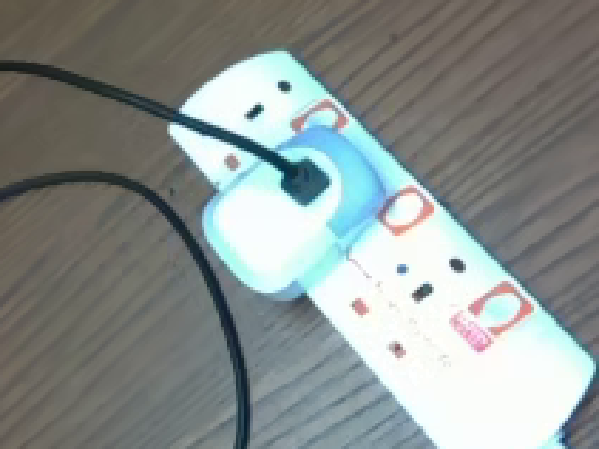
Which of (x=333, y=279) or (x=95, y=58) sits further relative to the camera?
(x=95, y=58)

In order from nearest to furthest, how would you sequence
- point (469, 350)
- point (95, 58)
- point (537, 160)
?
1. point (469, 350)
2. point (537, 160)
3. point (95, 58)

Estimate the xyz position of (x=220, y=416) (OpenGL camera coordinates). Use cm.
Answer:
(-3.6, -8.7, -42.1)

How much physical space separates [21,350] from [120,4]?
0.191 meters

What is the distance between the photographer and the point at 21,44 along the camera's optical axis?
494 millimetres

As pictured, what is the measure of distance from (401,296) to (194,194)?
0.382 feet

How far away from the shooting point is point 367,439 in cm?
40.8

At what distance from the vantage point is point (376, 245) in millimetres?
399

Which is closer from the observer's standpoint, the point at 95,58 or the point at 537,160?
the point at 537,160

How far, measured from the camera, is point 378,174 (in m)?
0.412

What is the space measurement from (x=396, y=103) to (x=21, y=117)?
0.194 metres

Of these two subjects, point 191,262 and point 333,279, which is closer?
point 333,279

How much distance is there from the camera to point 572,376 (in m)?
0.379

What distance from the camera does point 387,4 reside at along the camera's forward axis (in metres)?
0.457

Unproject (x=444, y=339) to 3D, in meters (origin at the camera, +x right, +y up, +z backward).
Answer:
(0.054, -0.046, -0.386)

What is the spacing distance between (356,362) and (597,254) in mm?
105

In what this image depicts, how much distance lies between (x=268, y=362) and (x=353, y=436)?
1.91 inches

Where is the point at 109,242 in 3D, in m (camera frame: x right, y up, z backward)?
(-0.094, -0.009, -0.453)

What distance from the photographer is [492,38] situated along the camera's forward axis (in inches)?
17.42

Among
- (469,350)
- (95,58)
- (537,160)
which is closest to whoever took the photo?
(469,350)

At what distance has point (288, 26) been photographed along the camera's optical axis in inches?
18.28

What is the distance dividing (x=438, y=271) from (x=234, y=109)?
0.116 meters

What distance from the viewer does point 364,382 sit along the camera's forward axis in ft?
1.359
